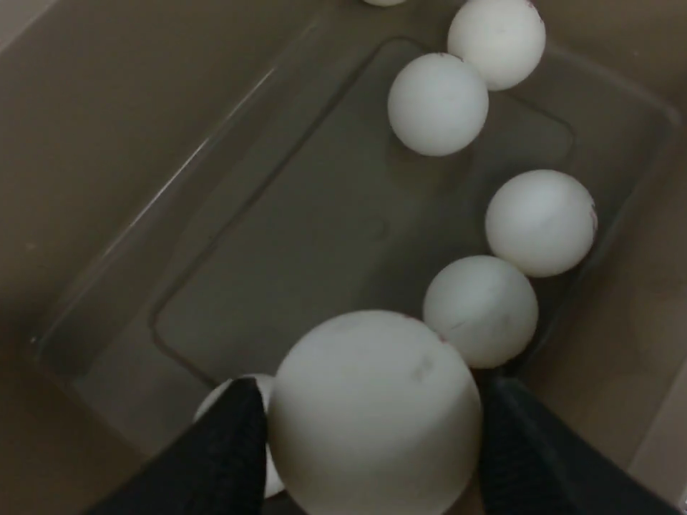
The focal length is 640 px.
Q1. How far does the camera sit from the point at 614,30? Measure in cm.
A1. Around 29.6 cm.

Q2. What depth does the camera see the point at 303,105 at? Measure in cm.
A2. Around 30.8 cm.

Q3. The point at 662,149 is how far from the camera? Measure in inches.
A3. Around 11.4 in.

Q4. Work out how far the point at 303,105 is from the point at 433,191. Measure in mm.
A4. Around 75 mm.

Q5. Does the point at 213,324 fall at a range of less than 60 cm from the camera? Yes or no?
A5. Yes.

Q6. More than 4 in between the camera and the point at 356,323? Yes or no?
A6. Yes.

